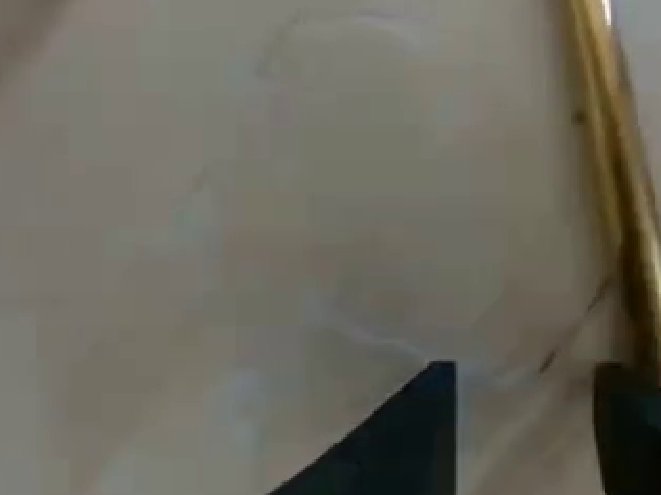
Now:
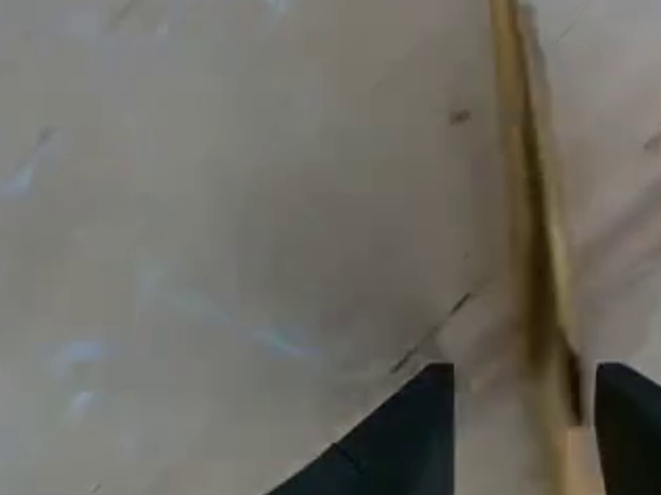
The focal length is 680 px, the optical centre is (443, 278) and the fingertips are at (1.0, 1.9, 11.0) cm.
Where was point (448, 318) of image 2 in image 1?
[585, 318]
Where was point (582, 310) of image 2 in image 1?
out of view
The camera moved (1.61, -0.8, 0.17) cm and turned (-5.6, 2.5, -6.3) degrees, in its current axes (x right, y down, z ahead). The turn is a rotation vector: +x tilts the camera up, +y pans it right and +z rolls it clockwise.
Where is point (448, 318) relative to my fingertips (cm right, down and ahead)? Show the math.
Match in image 1: (585, 318)
Lens distortion: small
With the camera's turn undone = (585, 318) rotated by (5.6, -2.5, 6.3) degrees = (553, 265)
Disparity in x = 553 − 448 = 105 px
Pixels from centre = 553 − 443 = 110 px
Depth = (focal length × move right − pixels from centre × move ahead) / disparity = (680 × 1.61 − 110 × 0.17) / 105 = (1094.8 − 18.7) / 105 = 1076.1 / 105 = 10.2 cm
Right of the camera = (x − centre x) × depth / focal length = (448 − 443) × 10.2 / 680 = 0.1 cm
Down from the camera = (y − centre y) × depth / focal length = (318 − 278) × 10.2 / 680 = 0.6 cm
Offset = (right, down, depth) − fingertips = (0.1, 0.6, 10.2) − (1.0, 1.9, 11.0) = (-0.9, -1.3, -0.8) cm
Between the fingers? maybe
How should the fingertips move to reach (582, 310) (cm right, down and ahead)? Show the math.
Match in image 1: out of view, so can't triangulate
Depth by eye ≈ 10.9 cm
Right of the camera = (x − centre x) × depth / focal length = (582 − 443) × 10.9 / 680 = 2.2 cm
Down from the camera = (y − centre y) × depth / focal length = (310 − 278) × 10.9 / 680 = 0.5 cm
Offset = (right, down, depth) − fingertips = (2.2, 0.5, 10.9) − (1.0, 1.9, 11.0) = (1.2, -1.4, -0.1) cm
Between the fingers? maybe
